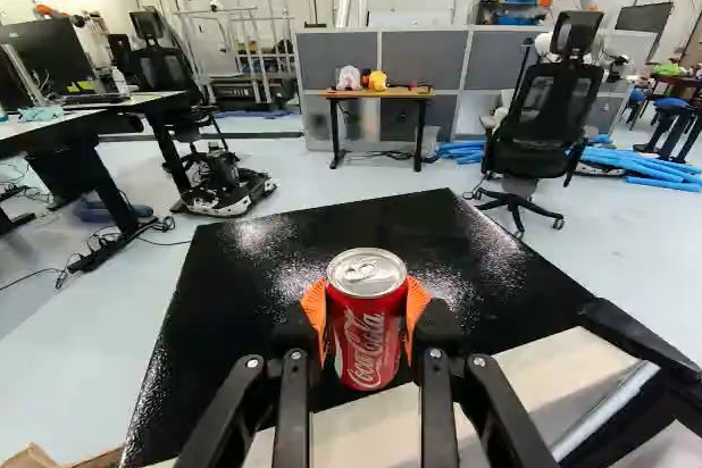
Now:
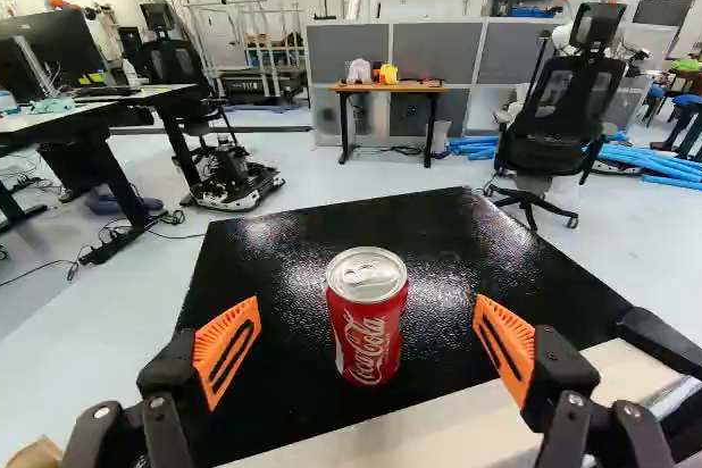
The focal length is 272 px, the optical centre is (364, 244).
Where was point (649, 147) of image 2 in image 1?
[632, 149]
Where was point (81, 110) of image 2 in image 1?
[69, 118]
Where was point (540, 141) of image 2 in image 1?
[524, 145]
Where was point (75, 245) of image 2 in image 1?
[64, 254]
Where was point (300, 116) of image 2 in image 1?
[291, 122]
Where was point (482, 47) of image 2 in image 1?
[468, 54]
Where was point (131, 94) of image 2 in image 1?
[120, 102]
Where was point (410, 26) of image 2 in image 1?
[399, 34]
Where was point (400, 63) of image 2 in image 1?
[389, 69]
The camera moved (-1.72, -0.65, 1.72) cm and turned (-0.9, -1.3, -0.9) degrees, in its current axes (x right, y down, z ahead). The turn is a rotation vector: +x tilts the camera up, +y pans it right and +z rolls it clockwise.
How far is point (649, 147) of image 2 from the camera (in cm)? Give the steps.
Same point in image 1: (632, 149)
Lens distortion: too large to triangulate
Depth by eye ≈ 308.5 cm
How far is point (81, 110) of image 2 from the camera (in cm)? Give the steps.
Same point in image 1: (69, 118)
Lens distortion: too large to triangulate
Depth by eye ≈ 118.6 cm
